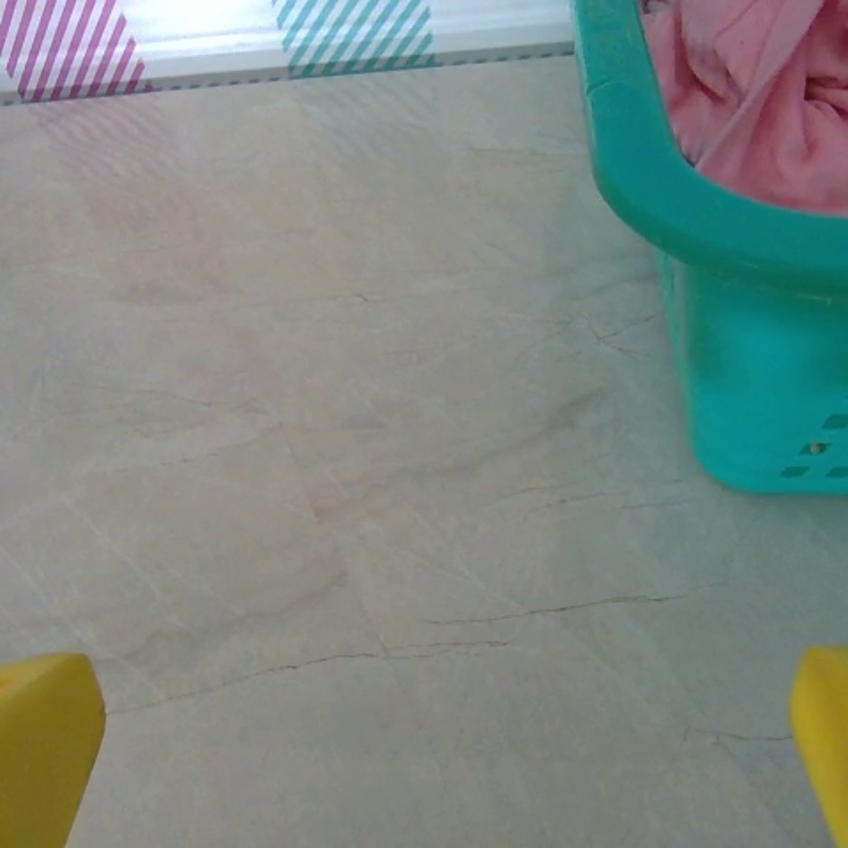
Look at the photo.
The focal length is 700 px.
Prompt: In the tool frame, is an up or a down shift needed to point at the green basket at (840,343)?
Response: Up.

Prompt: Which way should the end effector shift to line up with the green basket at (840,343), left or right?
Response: Right.

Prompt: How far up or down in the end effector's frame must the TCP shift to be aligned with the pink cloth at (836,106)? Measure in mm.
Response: 66 mm up.

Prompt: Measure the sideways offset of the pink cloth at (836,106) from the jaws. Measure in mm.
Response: 150 mm to the right.

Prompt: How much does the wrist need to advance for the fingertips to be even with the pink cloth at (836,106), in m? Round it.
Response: 0.22 m.

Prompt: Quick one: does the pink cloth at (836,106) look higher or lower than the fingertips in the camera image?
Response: Higher.

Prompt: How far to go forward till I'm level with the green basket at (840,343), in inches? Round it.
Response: 2 in.

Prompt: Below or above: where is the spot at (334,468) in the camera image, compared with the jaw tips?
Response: Above.

